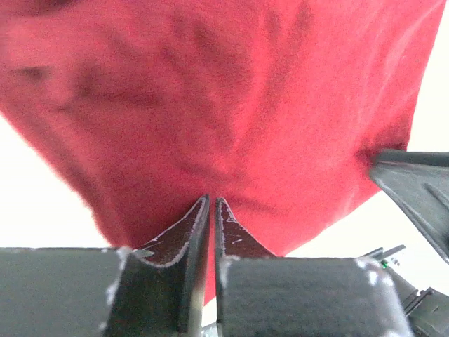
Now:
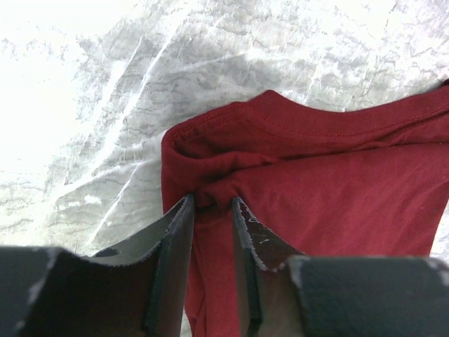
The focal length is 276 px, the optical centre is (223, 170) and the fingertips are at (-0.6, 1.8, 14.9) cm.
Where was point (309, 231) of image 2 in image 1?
[257, 97]
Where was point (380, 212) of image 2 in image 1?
[353, 65]
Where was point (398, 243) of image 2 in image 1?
[377, 111]
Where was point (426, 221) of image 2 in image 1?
[408, 76]
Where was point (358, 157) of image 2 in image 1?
out of view
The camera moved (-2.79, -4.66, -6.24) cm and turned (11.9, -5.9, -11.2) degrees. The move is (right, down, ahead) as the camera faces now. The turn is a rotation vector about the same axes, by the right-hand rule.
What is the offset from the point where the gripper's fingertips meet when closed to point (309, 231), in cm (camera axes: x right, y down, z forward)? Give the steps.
Match in image 1: (257, 97)
Lens distortion: small
Corrected for the turn = (257, 97) rotated by (-11.9, 5.9, 11.2) degrees = (293, 165)
Parallax in y = 165 - 231 = -66 px
Pixels from centre = 165 - 170 = -5 px
Depth = (focal length × move down - pixels from centre × move ahead) / parallax = (276 × (-4.66) - (-5) × (-6.24)) / (-66) = (-1286.16 - 31.2) / (-66) = -1317.36 / (-66) = 20.0 cm
Right of the camera = (x - centre x) × depth / focal length = (309 - 223) × 20.0 / 276 = 6.2 cm
Down from the camera = (y - centre y) × depth / focal length = (231 - 170) × 20.0 / 276 = 4.4 cm
Offset = (right, down, depth) - fingertips = (6.2, 4.4, 20.0) - (-0.6, 1.8, 14.9) = (6.8, 2.6, 5.1) cm
Would the fingertips close on that exact spot? no
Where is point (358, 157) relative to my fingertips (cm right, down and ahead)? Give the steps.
Match in image 1: out of view, so can't triangulate
Depth by eye ≈ 19.4 cm
Right of the camera = (x - centre x) × depth / focal length = (358 - 223) × 19.4 / 276 = 9.5 cm
Down from the camera = (y - centre y) × depth / focal length = (157 - 170) × 19.4 / 276 = -0.9 cm
Offset = (right, down, depth) - fingertips = (9.5, -0.9, 19.4) - (-0.6, 1.8, 14.9) = (10.1, -2.7, 4.5) cm
Would the fingertips close on that exact spot? no
